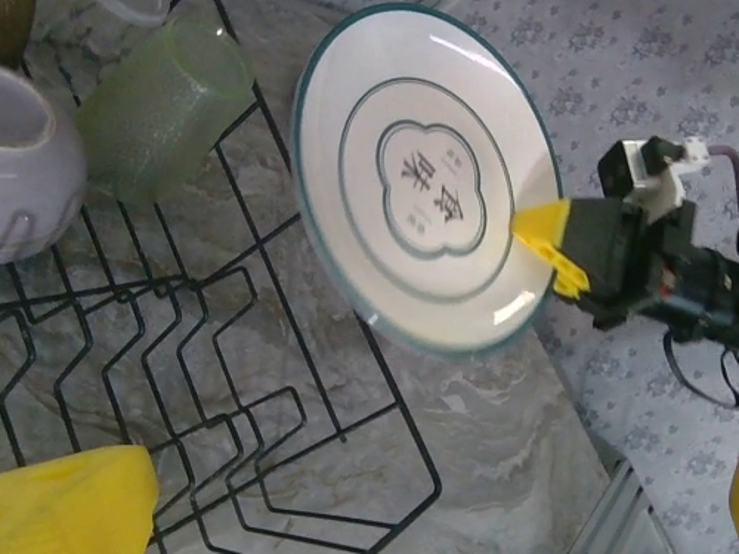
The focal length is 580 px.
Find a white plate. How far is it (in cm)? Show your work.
Position in the image: (419, 132)
Edge pixels: (375, 8), (477, 349)
Span in the image = √((477 - 375)² + (349 - 8)²) = 356 px
Physical span ≈ 19.0 cm
Distance from the camera = focal length × physical span / span in the image = 580 × 19.0 / 356 = 31.0 cm
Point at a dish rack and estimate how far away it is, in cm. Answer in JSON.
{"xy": [34, 297], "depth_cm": 34.5}
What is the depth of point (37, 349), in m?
0.334
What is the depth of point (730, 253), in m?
0.715
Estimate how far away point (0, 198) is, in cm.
28.2
